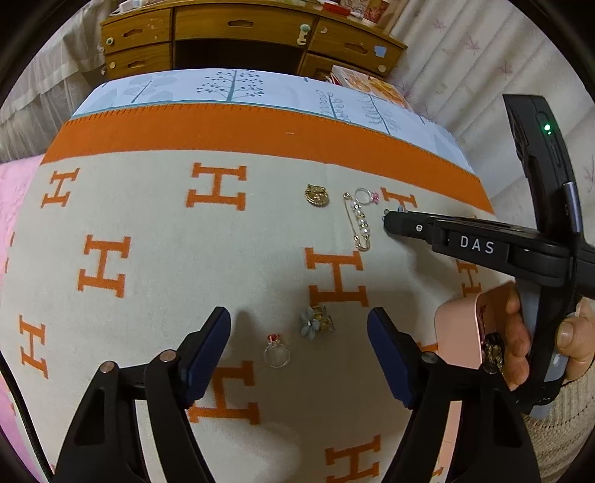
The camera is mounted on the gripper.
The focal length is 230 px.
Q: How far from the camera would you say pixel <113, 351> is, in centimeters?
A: ~10.3 cm.
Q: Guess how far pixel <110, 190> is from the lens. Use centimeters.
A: ~13.9 cm.
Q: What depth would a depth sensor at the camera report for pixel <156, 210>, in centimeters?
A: ~14.5 cm.
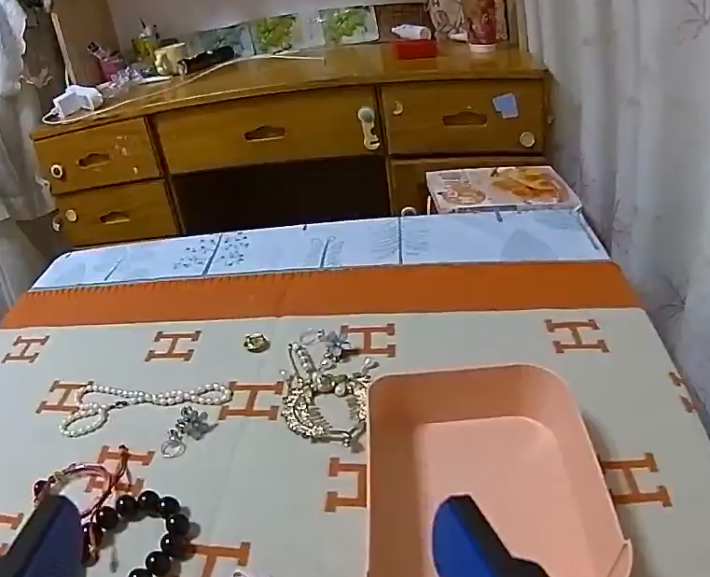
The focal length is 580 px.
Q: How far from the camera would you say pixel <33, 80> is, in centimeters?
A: ~128.4 cm.
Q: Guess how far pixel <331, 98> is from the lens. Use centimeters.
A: ~112.0 cm.
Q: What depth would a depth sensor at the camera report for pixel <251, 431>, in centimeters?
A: ~38.9 cm.
